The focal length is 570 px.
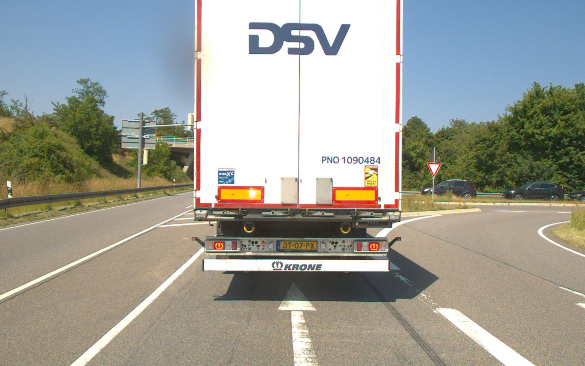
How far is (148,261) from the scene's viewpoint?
1057 cm

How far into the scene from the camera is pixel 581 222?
21.7 metres

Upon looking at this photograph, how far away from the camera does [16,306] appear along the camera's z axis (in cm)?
681

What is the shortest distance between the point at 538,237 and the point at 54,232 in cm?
1407

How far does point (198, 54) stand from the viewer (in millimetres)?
6868

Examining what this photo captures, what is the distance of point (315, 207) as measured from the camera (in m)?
6.94

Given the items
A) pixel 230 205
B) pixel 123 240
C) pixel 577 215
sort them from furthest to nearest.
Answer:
1. pixel 577 215
2. pixel 123 240
3. pixel 230 205

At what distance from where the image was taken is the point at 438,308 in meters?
6.92

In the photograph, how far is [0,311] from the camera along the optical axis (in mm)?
6686

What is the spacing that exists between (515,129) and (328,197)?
50.3 meters

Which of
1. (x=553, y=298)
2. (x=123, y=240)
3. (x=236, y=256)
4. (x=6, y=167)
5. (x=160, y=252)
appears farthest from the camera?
(x=6, y=167)

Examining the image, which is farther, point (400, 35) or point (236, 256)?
point (236, 256)

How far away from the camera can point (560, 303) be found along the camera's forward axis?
7352 mm

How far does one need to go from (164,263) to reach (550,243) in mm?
10632

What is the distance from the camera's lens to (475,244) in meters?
14.1

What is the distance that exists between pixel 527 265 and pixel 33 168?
30088 mm

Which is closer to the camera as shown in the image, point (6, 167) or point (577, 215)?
point (577, 215)

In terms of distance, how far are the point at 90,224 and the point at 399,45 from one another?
47.1 ft

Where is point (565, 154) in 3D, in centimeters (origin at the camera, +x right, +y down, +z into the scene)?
(2476, -243, 5145)

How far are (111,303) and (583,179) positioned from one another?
171ft

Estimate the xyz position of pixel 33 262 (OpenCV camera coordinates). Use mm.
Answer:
(-4612, 1353, 10202)

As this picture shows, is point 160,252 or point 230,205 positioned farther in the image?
point 160,252

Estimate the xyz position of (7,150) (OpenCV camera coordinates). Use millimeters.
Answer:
(-17163, -1849, 34510)
